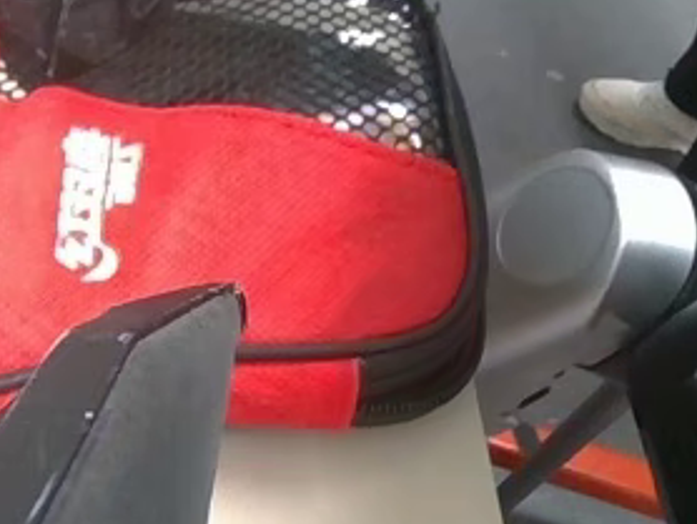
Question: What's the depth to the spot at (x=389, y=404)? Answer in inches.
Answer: 7.9 in, roughly.

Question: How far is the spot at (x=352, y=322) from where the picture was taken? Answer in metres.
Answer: About 0.199 m from the camera.

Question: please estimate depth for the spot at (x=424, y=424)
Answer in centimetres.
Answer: I'd estimate 21.6 cm.

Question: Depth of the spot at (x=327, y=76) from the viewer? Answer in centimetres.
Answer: The camera is 23.9 cm from the spot at (x=327, y=76).

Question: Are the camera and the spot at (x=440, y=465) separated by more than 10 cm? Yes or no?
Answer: Yes

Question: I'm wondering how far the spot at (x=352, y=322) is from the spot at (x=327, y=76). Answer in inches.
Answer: 2.7 in or so.

